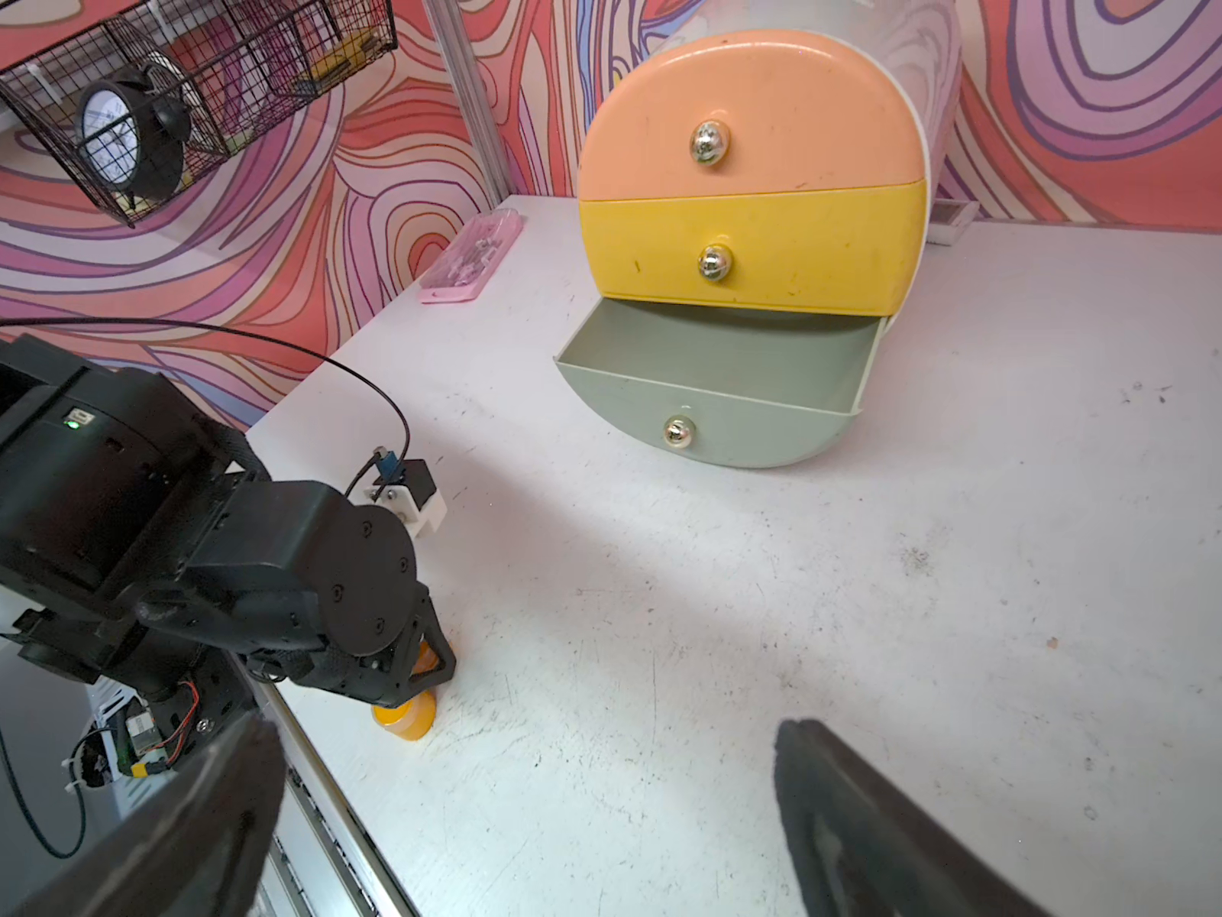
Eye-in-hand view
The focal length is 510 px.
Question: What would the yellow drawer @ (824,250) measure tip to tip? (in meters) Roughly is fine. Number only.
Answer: 0.23

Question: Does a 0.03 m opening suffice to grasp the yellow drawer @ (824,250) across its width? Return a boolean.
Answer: False

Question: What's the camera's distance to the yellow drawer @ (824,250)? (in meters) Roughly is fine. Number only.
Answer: 0.34

